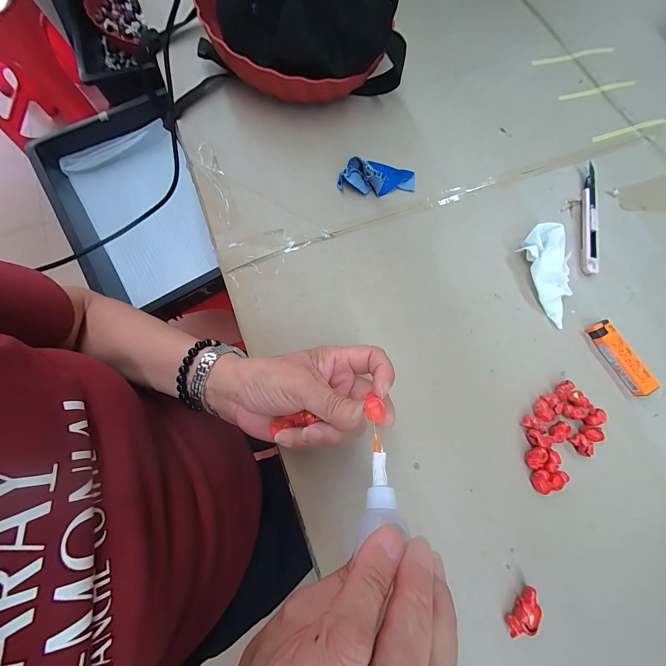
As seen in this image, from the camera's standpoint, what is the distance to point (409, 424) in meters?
0.280

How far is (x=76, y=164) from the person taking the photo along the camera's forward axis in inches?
23.81

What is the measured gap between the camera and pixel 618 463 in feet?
0.910

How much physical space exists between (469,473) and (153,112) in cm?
81.9

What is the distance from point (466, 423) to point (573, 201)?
310 mm

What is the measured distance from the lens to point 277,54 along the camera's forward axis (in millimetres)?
334

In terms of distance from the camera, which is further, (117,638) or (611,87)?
(611,87)

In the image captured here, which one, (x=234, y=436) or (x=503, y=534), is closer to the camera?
(x=503, y=534)

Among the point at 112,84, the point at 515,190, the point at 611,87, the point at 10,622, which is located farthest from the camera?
the point at 112,84

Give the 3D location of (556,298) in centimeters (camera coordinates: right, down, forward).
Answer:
(23.8, -3.6, 30.9)

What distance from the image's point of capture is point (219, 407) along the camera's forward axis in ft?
0.791

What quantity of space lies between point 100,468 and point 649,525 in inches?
18.01

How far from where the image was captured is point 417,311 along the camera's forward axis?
0.995ft

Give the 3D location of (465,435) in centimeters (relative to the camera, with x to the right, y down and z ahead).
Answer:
(12.8, 9.9, 28.1)

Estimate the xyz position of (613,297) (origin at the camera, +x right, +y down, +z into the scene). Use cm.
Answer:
(31.9, -4.0, 32.9)

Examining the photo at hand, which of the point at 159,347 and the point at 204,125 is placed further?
the point at 204,125

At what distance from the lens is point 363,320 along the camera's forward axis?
30.3 centimetres

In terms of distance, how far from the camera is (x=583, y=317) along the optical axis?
320 mm

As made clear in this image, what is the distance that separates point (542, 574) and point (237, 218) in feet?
1.504

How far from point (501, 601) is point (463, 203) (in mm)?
394

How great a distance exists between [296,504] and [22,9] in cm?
146.8

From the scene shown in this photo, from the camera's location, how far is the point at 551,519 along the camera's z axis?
0.860 ft

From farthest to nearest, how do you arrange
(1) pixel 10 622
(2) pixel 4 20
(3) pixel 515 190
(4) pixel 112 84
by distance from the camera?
(2) pixel 4 20, (4) pixel 112 84, (3) pixel 515 190, (1) pixel 10 622
